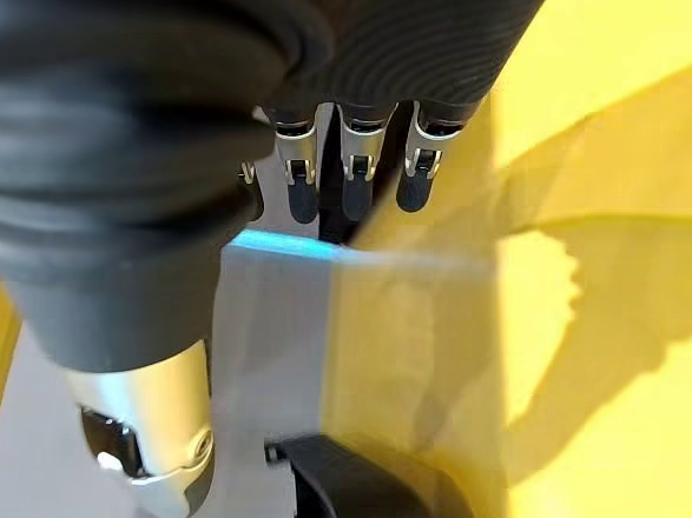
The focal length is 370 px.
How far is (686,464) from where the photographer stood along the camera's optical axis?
0.114 metres

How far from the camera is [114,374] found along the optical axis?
0.212 feet

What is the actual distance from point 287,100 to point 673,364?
0.486 feet

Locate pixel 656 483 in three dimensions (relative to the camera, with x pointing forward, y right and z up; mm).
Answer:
(120, 103, -75)

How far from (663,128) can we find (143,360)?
7.47 inches

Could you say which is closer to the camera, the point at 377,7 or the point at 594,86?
the point at 377,7

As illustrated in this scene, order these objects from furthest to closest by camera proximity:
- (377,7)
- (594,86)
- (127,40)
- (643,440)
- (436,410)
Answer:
(436,410) → (594,86) → (643,440) → (377,7) → (127,40)

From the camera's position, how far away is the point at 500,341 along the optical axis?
0.642ft

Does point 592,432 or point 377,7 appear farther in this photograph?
point 592,432

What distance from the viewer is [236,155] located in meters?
0.060

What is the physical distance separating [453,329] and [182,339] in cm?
19.6

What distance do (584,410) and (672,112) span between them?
120 mm

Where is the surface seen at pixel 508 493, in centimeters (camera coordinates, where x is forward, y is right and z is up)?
(16.8, 7.6, -11.0)

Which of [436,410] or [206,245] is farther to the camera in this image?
[436,410]

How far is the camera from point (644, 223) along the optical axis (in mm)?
145

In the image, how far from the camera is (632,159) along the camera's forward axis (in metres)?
0.155

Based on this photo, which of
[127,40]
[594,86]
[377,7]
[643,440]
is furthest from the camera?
[594,86]

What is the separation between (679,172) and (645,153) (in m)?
0.016

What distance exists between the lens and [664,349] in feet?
0.421

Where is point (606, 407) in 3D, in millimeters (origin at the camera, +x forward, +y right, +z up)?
(140, 99, -57)

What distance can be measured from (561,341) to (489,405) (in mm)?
54

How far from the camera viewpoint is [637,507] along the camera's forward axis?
0.400 ft

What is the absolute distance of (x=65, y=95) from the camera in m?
0.044
